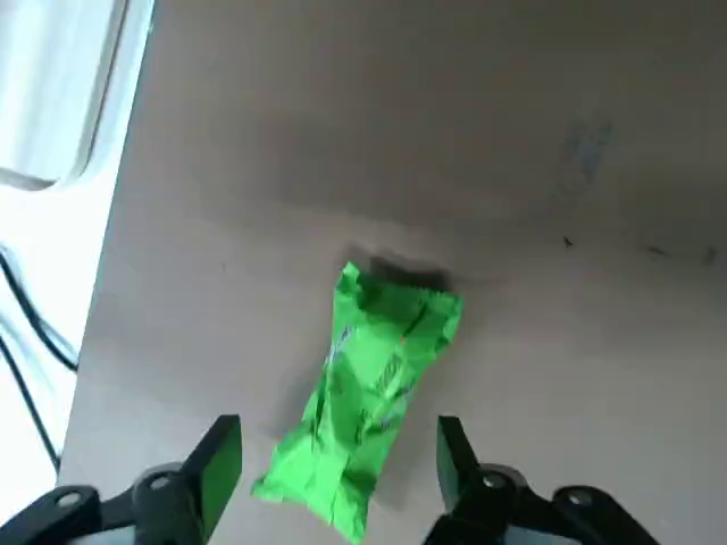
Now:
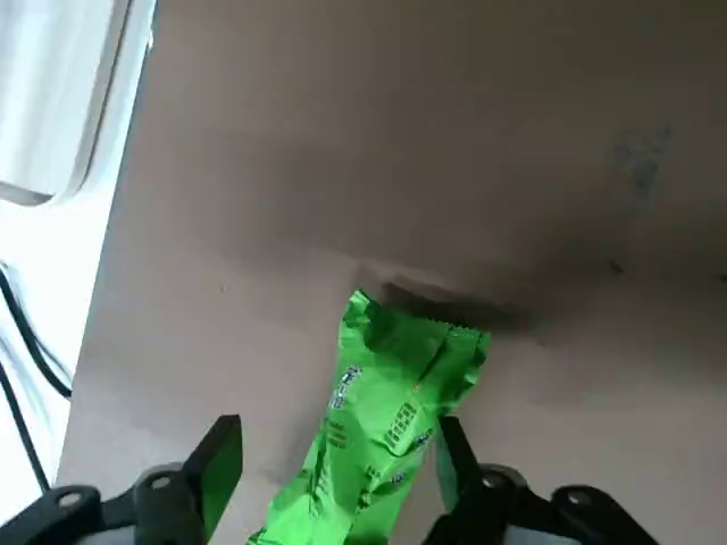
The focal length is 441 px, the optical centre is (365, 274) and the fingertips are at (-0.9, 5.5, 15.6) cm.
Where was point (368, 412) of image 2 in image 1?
[361, 365]
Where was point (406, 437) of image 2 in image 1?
[393, 385]
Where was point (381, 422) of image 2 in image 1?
[372, 373]
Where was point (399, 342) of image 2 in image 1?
[386, 306]
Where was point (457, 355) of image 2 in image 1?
[436, 316]
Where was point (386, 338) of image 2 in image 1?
[376, 303]
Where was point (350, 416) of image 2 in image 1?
[346, 368]
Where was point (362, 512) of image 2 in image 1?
[357, 449]
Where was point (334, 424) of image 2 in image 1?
[332, 375]
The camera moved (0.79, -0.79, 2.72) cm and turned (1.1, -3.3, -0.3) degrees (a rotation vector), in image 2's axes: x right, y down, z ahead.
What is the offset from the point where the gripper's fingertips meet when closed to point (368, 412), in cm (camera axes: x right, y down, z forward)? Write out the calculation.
Match in image 1: (361, 365)
Lens distortion: small
With the camera's turn undone = (361, 365) rotated by (-1.1, 3.3, 0.3) degrees = (386, 374)
Shift in y = 374 - 412 = -38 px
Pixels from centre = 374 - 274 = 100 px
Depth = (focal length × move down - pixels from centre × move ahead) / shift = (441 × (-0.79) - 100 × 2.72) / (-38) = (-348.39 - 272) / (-38) = -620.39 / (-38) = 16.3 cm
Right of the camera = (x - centre x) × depth / focal length = (368 - 365) × 16.3 / 441 = 0.1 cm
Down from the camera = (y - centre y) × depth / focal length = (412 - 274) × 16.3 / 441 = 5.1 cm
Offset = (right, down, depth) - fingertips = (0.1, 5.1, 16.3) - (-0.9, 5.5, 15.6) = (1.0, -0.4, 0.7) cm
Would the fingertips close on that exact spot? maybe
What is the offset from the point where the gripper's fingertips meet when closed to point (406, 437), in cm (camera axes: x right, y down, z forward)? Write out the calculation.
Match in image 1: (393, 385)
Lens distortion: small
With the camera's turn undone = (393, 385) rotated by (-1.1, 3.3, 0.3) degrees = (418, 395)
Shift in y = 395 - 437 = -42 px
Pixels from centre = 395 - 274 = 121 px
Depth = (focal length × move down - pixels from centre × move ahead) / shift = (441 × (-0.79) - 121 × 2.72) / (-42) = (-348.39 - 329.12) / (-42) = -677.51 / (-42) = 16.1 cm
Right of the camera = (x - centre x) × depth / focal length = (406 - 365) × 16.1 / 441 = 1.5 cm
Down from the camera = (y - centre y) × depth / focal length = (437 - 274) × 16.1 / 441 = 6.0 cm
Offset = (right, down, depth) - fingertips = (1.5, 6.0, 16.1) - (-0.9, 5.5, 15.6) = (2.4, 0.5, 0.5) cm
Would the fingertips close on that exact spot? maybe
